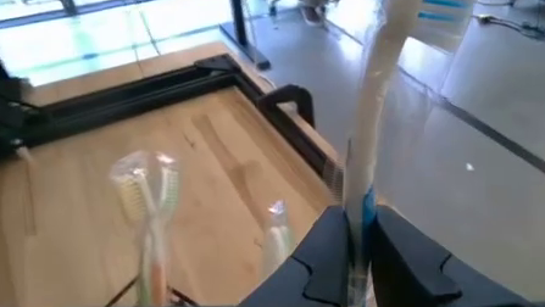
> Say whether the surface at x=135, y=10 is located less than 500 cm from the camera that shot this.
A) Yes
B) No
A)
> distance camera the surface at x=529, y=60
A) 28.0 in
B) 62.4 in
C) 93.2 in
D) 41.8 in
C)
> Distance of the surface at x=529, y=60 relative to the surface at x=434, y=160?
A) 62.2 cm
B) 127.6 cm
B)
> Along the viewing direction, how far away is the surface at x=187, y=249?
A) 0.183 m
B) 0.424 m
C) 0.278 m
B)
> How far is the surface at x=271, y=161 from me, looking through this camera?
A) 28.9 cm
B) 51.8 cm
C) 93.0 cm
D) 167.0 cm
B)
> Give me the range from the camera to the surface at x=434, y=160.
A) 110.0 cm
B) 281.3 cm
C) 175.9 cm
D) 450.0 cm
C)
